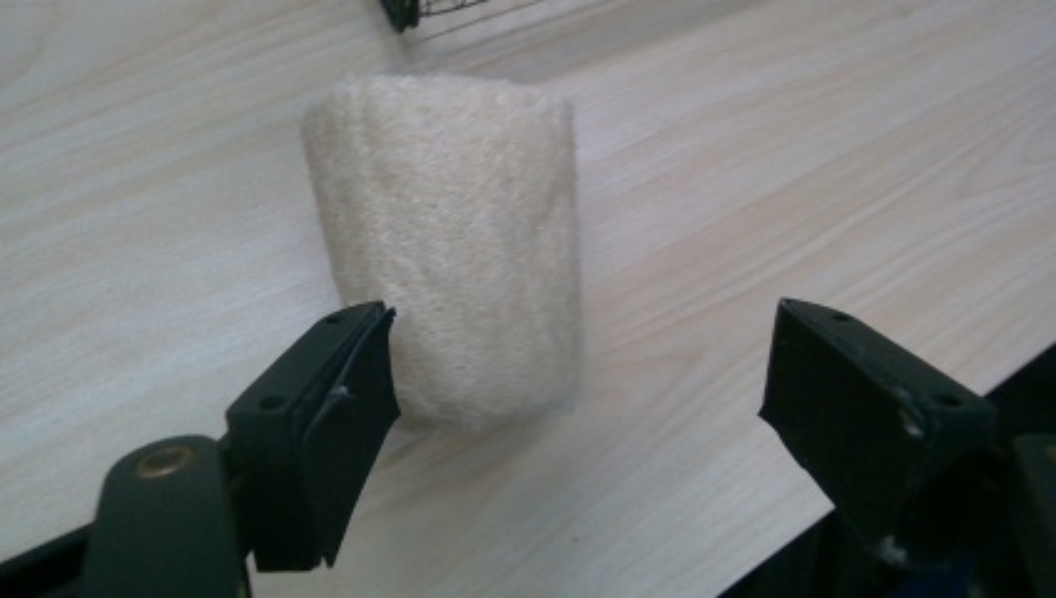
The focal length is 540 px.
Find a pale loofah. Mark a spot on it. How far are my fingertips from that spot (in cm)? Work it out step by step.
Where the fingertips would meet: at (574, 335), depth: about 11.4 cm
Pale loofah: at (442, 153), depth: about 10.9 cm
Ahead = object depth - fingertip depth = 10.9 - 11.4 = -0.5 cm
Right of the fingertips: about -2.7 cm
Down from the fingertips: about -3.7 cm
Total distance = sqrt(ahead^2 + right^2 + down^2) = sqrt((-0.5)^2 + (-2.7)^2 + (-3.7)^2) = 4.6 cm
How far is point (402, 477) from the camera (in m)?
0.161
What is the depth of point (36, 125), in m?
0.151
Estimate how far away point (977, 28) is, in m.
0.239
